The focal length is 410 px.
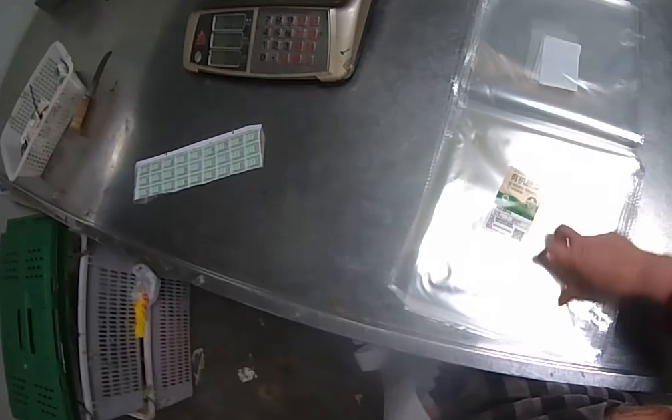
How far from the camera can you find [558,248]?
399mm

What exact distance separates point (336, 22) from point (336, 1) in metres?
0.031

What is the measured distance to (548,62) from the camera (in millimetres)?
495

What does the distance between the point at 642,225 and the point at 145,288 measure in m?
1.312

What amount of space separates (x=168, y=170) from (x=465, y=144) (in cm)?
48.3

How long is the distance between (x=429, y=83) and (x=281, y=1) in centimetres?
26.3

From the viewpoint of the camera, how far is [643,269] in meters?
0.311

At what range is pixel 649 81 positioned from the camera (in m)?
0.443

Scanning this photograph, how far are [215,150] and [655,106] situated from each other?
0.672 meters

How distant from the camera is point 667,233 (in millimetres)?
392

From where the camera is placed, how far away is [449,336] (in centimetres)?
45.9

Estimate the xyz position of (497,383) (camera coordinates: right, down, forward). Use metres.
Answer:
(0.172, 0.198, 0.405)

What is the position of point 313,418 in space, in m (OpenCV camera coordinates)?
(-0.109, 0.671, 1.222)

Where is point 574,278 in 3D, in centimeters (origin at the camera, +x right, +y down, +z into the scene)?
(25.5, 7.7, 38.6)

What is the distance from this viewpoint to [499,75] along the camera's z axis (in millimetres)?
515

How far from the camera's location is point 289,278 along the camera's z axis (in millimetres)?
560

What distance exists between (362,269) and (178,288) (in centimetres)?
113.8

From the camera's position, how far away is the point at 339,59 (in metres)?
0.558
